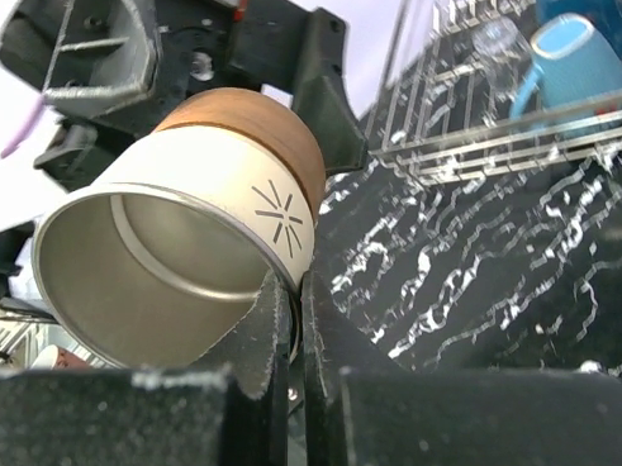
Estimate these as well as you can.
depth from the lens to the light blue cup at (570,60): 18.1 in.
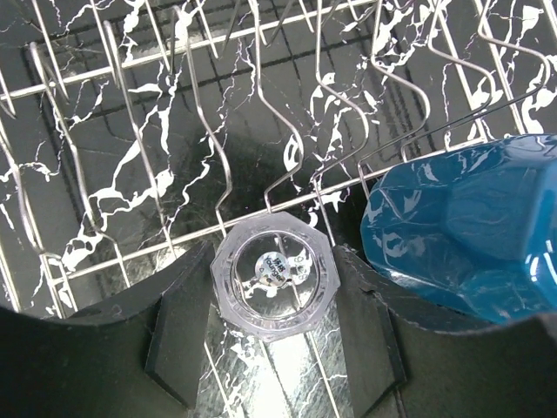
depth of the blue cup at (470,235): 4.7 in.
